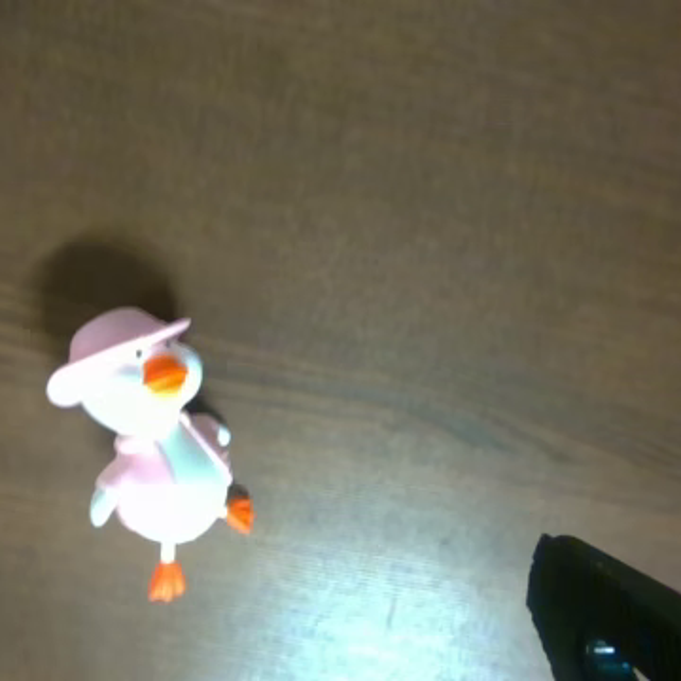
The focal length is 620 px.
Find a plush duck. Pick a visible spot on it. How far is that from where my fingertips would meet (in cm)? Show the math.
Where the fingertips would meet: at (250, 563), depth ≈ 9.5 cm
Plush duck: at (129, 377), depth ≈ 24.9 cm
Ahead = object depth - fingertip depth = 24.9 - 9.5 = 15.4 cm
Right of the fingertips ≈ -4.9 cm
Down from the fingertips ≈ -1.9 cm
Straight-line distance = √(ahead² + right² + down²) = √(15.4² + (-4.9)² + (-1.9)²) = 16.3 cm
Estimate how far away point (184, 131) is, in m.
0.287
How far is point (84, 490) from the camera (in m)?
0.304
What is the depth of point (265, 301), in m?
0.300
